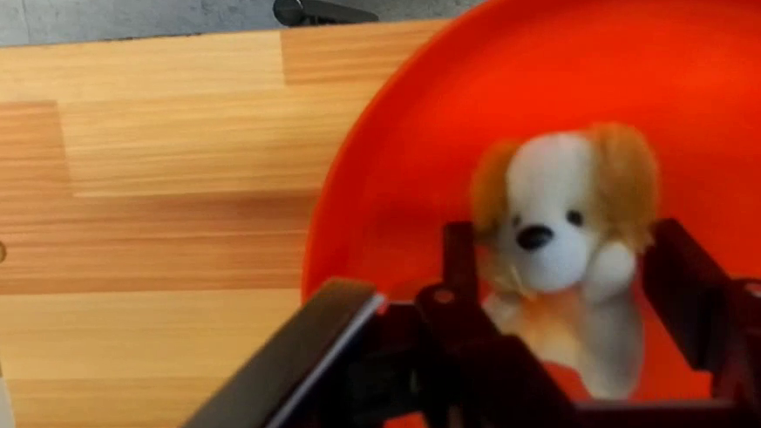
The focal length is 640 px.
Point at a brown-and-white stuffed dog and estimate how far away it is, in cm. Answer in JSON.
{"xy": [562, 186], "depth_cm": 15.9}
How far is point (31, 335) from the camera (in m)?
0.199
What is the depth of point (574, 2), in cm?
15.9
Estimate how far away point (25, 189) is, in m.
0.189
